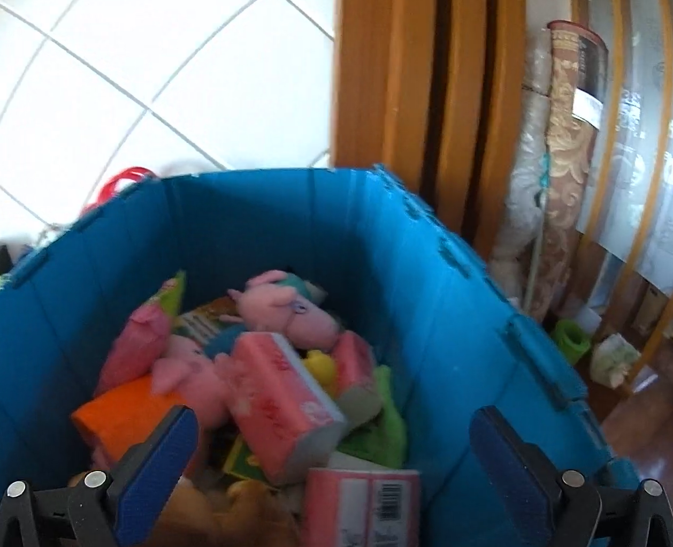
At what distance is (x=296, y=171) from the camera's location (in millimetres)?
522

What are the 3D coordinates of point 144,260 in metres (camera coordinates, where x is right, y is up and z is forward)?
(-0.286, 0.026, 0.435)

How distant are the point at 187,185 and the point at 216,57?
375mm

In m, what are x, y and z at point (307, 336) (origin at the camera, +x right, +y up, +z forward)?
(-0.034, -0.073, 0.381)

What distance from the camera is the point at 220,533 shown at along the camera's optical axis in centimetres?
16.4

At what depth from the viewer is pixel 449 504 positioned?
178 millimetres

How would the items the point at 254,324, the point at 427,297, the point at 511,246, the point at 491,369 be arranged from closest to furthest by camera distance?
1. the point at 491,369
2. the point at 427,297
3. the point at 254,324
4. the point at 511,246

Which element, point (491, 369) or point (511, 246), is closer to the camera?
point (491, 369)

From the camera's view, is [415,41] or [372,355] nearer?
[372,355]

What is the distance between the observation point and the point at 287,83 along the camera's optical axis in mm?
694

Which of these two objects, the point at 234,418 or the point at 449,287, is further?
the point at 234,418

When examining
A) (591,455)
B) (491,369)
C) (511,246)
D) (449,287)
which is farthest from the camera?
(511,246)

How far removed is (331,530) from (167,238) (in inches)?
19.88

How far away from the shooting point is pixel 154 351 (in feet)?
0.89

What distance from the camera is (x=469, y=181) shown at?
0.81 metres

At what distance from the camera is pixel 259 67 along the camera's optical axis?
2.160 ft

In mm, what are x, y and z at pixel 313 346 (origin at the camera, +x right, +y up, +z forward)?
(-27, -86, 385)

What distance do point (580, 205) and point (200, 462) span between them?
3.733 feet

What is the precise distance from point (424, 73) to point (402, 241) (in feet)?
1.64

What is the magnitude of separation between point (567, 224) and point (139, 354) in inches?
43.38

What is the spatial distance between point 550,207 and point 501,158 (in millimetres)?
244

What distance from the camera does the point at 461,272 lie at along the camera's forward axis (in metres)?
0.23

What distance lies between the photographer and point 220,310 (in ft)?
1.75
